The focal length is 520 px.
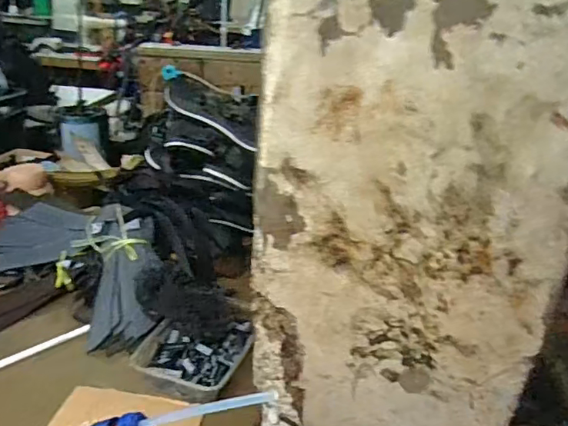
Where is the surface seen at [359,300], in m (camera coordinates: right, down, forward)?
(0.055, 0.063, 0.376)

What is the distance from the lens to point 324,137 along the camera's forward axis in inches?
13.10

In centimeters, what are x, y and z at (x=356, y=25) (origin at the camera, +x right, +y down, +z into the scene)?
(4.2, -10.9, 30.3)

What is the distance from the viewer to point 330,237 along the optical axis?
360 millimetres

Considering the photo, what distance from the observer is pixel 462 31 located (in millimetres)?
293

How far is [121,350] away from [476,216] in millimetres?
503

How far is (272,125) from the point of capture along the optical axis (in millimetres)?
336

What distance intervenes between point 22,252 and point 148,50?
32.16 inches

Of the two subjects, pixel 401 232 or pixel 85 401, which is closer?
pixel 401 232

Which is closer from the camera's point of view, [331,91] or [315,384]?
[331,91]

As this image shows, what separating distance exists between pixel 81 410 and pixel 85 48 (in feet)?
8.220

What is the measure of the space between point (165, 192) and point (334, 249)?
0.526 m

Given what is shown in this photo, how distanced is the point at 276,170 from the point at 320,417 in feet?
0.713

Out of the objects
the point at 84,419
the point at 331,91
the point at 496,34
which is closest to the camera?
the point at 496,34

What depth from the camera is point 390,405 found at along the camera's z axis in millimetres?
409

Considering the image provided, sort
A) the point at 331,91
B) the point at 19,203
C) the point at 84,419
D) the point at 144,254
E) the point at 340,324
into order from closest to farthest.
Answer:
the point at 331,91, the point at 340,324, the point at 84,419, the point at 144,254, the point at 19,203

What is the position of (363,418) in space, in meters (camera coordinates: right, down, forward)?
(0.064, 0.166, 0.419)

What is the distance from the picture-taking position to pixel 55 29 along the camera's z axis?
8.510 ft

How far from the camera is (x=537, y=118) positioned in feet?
0.993

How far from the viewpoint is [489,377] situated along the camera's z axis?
0.382 m

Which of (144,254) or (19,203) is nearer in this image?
(144,254)

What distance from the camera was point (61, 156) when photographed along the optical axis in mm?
998

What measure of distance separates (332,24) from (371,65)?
3.3cm
